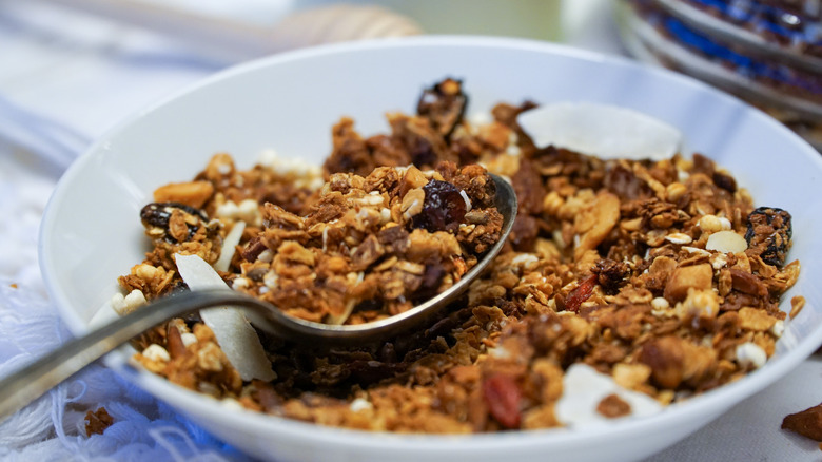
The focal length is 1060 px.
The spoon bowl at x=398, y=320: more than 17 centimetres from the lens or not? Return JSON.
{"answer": true}

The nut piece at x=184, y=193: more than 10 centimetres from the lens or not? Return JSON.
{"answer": true}

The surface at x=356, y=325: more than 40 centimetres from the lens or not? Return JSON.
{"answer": false}

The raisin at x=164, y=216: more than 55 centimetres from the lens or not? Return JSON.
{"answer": false}

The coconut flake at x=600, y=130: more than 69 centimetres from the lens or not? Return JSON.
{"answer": false}

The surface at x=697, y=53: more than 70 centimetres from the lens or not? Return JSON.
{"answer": false}

